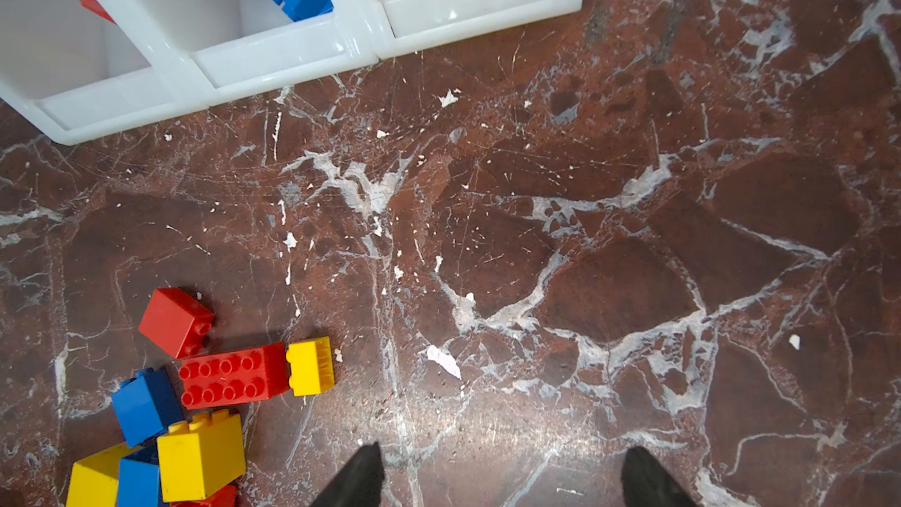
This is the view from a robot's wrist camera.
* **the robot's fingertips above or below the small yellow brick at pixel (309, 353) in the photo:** below
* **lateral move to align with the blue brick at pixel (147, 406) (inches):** left by 9.6
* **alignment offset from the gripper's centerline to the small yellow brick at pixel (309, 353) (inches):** left by 4.7, then down by 3.1
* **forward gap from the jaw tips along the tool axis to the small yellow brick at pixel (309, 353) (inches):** 5.0
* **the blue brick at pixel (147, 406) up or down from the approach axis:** down
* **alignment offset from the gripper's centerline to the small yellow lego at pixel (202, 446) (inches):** left by 7.3, then down by 4.9
